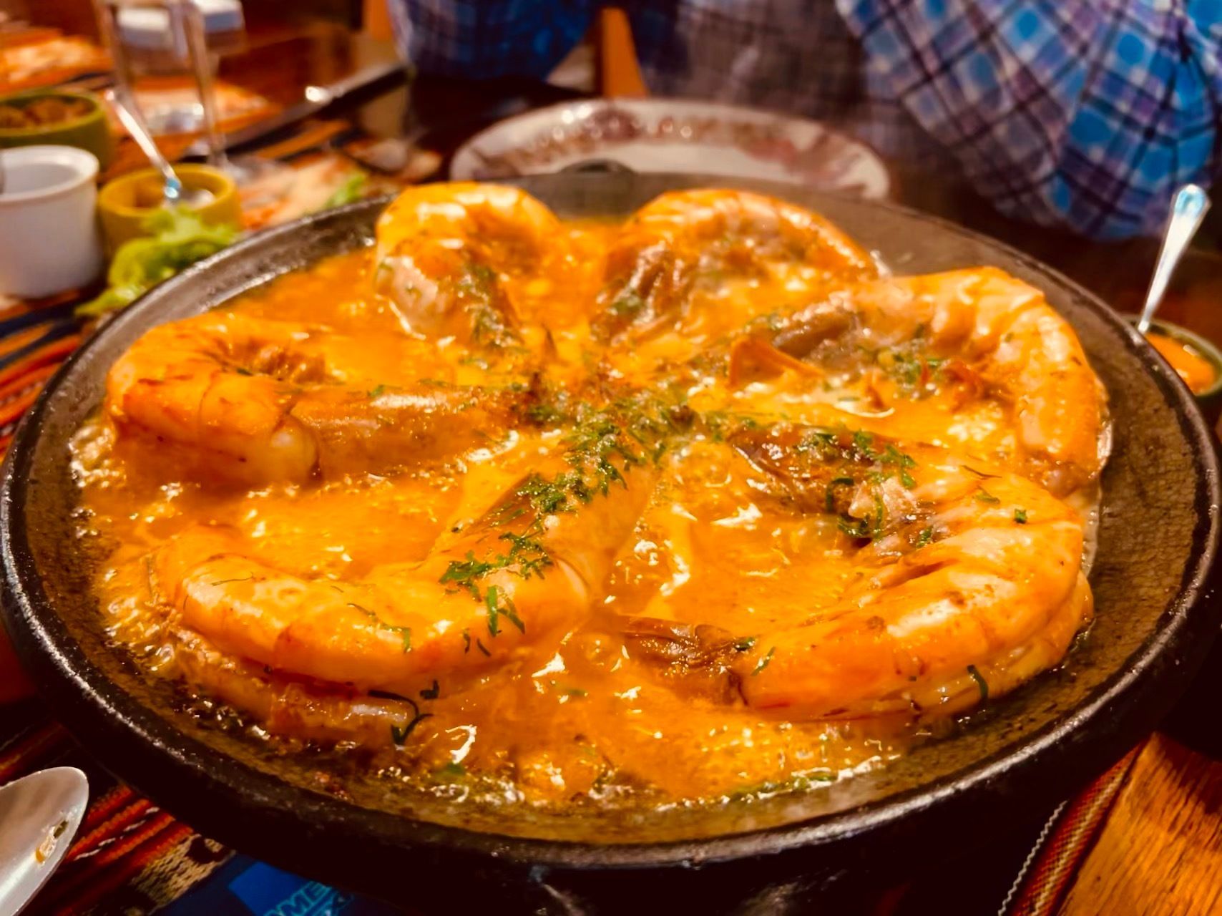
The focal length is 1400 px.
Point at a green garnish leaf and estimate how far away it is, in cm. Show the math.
Location: (157, 257)
Edges: (76, 312), (232, 225)
Apparent size = √((232 − 76)² + (312 − 225)²) = 179 px
True size ≈ 8.2 cm
Distance = focal length × true size ÷ apparent size = 1400 × 8.2 ÷ 179 = 64.1 cm
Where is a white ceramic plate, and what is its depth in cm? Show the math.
Location: (673, 143)
Edges: (464, 143), (883, 162)
Apparent size = √((883 − 464)² + (162 − 143)²) = 419 px
True size ≈ 21.9 cm
Distance = focal length × true size ÷ apparent size = 1400 × 21.9 ÷ 419 = 73.2 cm
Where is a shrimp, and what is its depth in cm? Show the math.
Location: (434, 592)
Edges: (203, 636), (632, 526)
Apparent size = √((632 − 203)² + (636 − 526)²) = 443 px
True size ≈ 12.4 cm
Distance = focal length × true size ÷ apparent size = 1400 × 12.4 ÷ 443 = 39.2 cm
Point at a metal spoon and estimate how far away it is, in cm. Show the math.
Location: (1175, 245)
Edges: (1139, 333), (1198, 184)
Apparent size = √((1198 − 1139)² + (333 − 184)²) = 160 px
True size ≈ 6.7 cm
Distance = focal length × true size ÷ apparent size = 1400 × 6.7 ÷ 160 = 58.6 cm
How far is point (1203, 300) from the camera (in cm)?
62.7
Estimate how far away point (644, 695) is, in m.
0.40
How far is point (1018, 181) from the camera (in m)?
0.74
